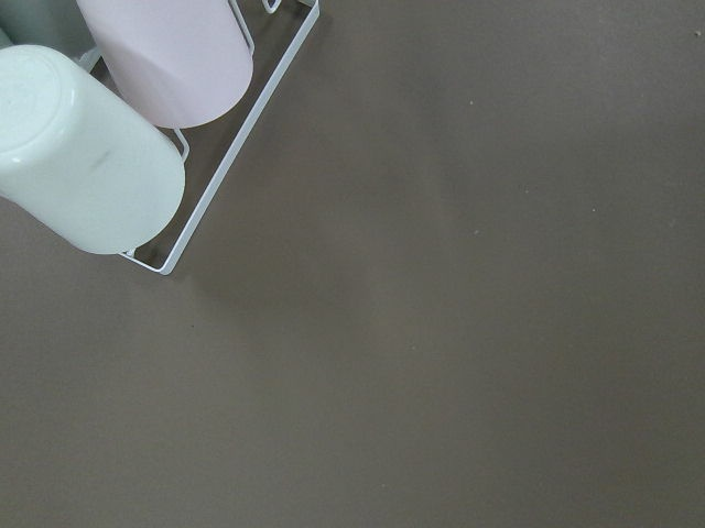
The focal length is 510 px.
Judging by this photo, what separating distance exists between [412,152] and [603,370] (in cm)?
19.8

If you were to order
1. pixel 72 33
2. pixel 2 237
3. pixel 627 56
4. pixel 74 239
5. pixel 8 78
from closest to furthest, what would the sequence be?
1. pixel 8 78
2. pixel 74 239
3. pixel 72 33
4. pixel 2 237
5. pixel 627 56

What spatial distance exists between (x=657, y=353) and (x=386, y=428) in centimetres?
18.9

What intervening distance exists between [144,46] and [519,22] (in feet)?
0.92

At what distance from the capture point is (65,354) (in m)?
0.34

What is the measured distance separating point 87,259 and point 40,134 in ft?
0.58

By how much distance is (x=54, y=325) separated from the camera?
0.35 m

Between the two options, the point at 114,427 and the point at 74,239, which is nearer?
the point at 74,239

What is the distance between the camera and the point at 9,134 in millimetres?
197

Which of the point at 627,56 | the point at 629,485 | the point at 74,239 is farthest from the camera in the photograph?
the point at 627,56

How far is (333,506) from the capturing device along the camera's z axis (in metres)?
0.33

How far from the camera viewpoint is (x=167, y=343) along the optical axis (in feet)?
1.13

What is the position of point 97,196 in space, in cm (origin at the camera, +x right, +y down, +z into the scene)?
(-11.3, -3.1, 22.7)

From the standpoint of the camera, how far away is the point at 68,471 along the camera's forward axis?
0.33m

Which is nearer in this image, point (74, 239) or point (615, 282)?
point (74, 239)

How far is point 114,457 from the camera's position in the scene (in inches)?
13.10

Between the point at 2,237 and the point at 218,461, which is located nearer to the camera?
the point at 218,461

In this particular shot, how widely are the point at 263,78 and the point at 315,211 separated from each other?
4.28 inches

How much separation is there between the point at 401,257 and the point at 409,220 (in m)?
0.03

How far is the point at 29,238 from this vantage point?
14.07 inches

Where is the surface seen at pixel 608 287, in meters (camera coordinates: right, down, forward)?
(0.175, 0.014, 0.351)

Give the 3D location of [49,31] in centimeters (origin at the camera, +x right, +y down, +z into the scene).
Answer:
(-16.3, -12.6, 27.2)

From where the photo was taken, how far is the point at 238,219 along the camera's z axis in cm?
36.0
